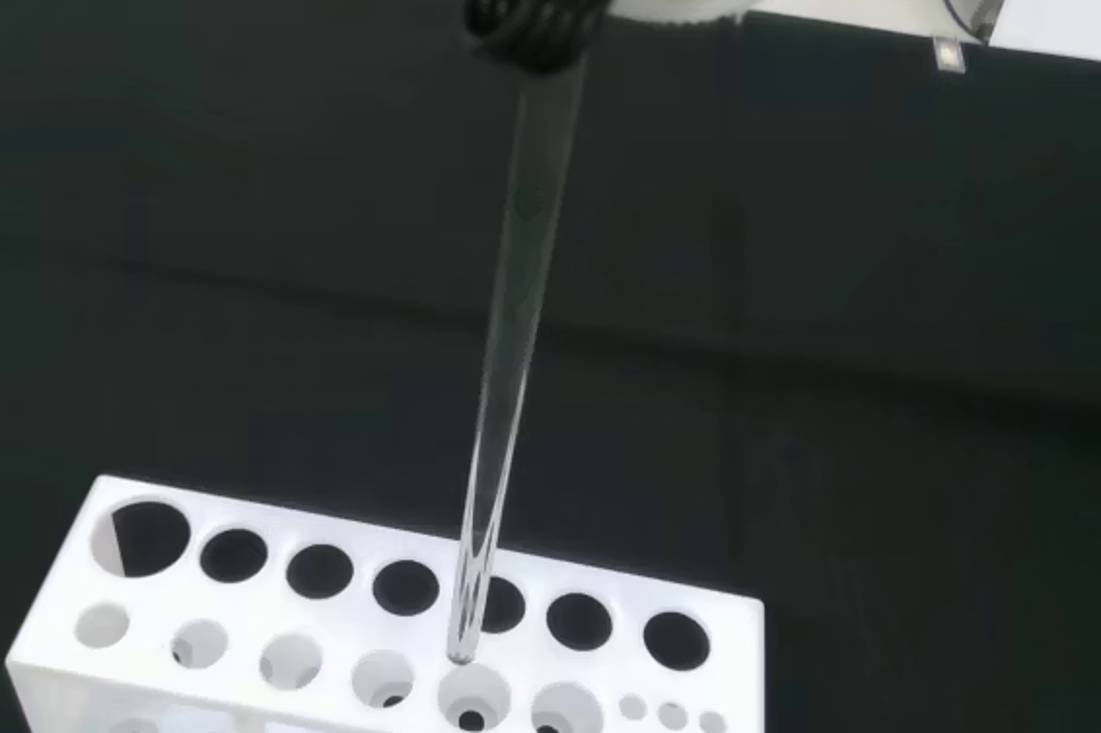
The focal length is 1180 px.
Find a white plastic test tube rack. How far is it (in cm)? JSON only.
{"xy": [197, 617], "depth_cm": 37.1}
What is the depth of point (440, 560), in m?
0.39
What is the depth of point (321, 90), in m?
0.72
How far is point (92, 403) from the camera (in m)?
0.54
